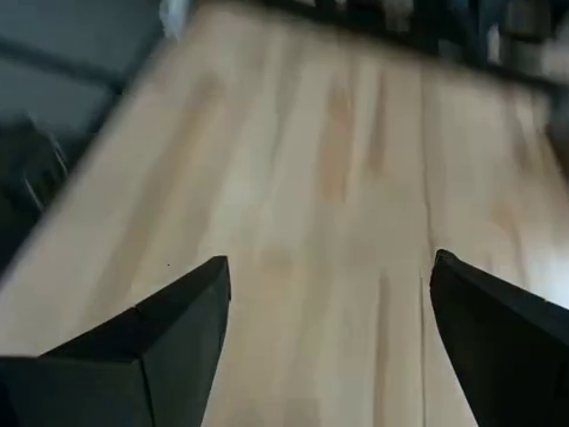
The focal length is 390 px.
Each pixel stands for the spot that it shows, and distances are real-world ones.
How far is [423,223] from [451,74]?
335mm

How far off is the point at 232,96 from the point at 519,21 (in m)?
0.321

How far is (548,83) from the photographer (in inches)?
25.00

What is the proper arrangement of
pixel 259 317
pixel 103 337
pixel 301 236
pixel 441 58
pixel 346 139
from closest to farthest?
pixel 103 337
pixel 259 317
pixel 301 236
pixel 346 139
pixel 441 58

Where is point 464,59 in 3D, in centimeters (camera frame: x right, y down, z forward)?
(30.4, -26.0, 63.5)

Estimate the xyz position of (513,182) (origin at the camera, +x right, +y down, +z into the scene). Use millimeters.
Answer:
(311, -43, 507)

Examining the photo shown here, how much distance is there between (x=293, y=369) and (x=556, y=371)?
0.931ft

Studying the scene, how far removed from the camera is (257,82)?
1.706 ft

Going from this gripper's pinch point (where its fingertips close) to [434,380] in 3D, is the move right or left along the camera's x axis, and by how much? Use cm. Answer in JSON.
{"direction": "right", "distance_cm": 11.9}

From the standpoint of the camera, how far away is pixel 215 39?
0.558 metres

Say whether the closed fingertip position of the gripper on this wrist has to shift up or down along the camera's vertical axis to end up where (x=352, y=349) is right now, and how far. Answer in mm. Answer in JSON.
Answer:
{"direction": "down", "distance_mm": 102}

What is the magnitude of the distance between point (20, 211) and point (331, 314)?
0.938 ft

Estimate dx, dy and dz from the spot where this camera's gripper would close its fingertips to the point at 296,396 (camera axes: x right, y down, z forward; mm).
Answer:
(-5, 129, 201)

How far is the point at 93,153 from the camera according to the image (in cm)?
40.5

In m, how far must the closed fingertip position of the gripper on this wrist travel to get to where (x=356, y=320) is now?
0.265

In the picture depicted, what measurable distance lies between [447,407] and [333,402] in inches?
4.03

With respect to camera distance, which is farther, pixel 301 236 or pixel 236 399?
pixel 301 236

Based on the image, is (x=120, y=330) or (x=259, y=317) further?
(x=259, y=317)

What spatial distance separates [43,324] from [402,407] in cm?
29.6

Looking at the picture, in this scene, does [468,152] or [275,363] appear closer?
[275,363]

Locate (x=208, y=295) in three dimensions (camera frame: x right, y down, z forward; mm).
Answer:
(-17, 18, 86)

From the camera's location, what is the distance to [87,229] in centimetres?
35.6

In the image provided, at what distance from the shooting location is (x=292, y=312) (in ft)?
1.143

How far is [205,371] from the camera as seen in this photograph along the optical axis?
8.7cm

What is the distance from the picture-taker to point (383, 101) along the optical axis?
0.552 m

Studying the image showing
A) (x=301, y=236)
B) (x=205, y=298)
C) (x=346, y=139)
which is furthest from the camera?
(x=346, y=139)

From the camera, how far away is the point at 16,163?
31.8 centimetres
